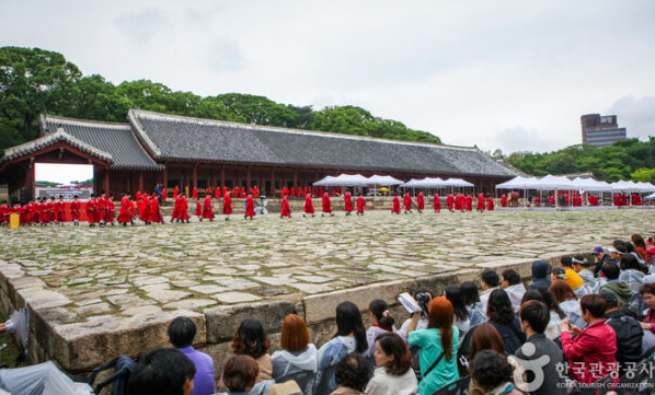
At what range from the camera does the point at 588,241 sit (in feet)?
32.1

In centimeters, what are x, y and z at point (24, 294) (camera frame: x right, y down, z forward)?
(-310, 100, 428)

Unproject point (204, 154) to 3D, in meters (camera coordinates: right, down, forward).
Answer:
(-8.22, -2.85, 27.96)

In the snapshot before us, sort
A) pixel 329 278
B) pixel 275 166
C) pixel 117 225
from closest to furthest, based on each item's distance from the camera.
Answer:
pixel 329 278 < pixel 117 225 < pixel 275 166

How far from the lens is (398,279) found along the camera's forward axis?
17.0 feet

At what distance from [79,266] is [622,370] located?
6657 millimetres

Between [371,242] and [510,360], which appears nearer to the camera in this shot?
[510,360]

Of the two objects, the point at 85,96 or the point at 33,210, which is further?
the point at 85,96

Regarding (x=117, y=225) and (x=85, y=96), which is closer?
(x=117, y=225)

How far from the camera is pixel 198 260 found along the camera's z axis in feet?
21.9

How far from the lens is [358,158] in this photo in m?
36.9

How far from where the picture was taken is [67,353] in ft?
9.85

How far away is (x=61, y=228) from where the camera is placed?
14873 mm

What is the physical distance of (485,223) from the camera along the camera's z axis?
1515 cm

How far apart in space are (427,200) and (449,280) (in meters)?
28.3

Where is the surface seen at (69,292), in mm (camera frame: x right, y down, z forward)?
(-2777, 1026, 4512)

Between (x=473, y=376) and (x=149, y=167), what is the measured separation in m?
25.8

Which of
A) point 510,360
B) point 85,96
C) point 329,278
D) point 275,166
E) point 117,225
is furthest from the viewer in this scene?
point 85,96

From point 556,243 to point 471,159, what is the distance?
127 ft

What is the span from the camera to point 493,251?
25.8ft

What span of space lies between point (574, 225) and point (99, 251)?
14.3 metres

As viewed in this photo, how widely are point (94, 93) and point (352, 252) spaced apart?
3733 cm

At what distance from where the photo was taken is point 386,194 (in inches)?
1437
